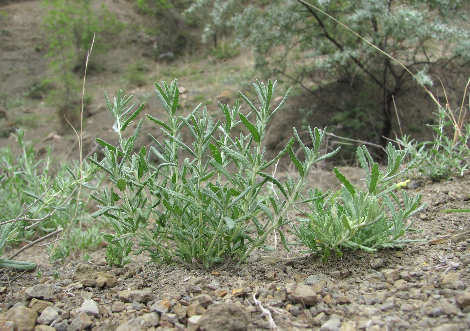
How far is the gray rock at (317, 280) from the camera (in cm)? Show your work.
Opposite edges: (305, 281), (327, 277)
Physical size: about 2.8 cm
Size in pixels = sqrt((327 - 305)^2 + (281 - 277)^2) = 22 px
Focal length: about 450 px
Depth = focal length * physical size / size in pixels = 450 * 2.8 / 22 = 57.3 cm
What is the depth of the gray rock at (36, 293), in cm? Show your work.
Opposite edges: (23, 292), (53, 294)
Physical size: about 3.8 cm
Size in pixels = sqrt((53 - 23)^2 + (294 - 292)^2) = 30 px
Depth = focal length * physical size / size in pixels = 450 * 3.8 / 30 = 57.0 cm
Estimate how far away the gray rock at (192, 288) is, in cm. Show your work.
Opposite edges: (184, 287), (202, 290)
Physical size: about 2.1 cm
Size in pixels = sqrt((202 - 184)^2 + (290 - 287)^2) = 18 px
Depth = focal length * physical size / size in pixels = 450 * 2.1 / 18 = 52.5 cm
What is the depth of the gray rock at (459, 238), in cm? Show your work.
Opposite edges: (451, 241), (465, 236)
Physical size: about 2.0 cm
Size in pixels = sqrt((465 - 451)^2 + (241 - 236)^2) = 15 px
Depth = focal length * physical size / size in pixels = 450 * 2.0 / 15 = 60.0 cm
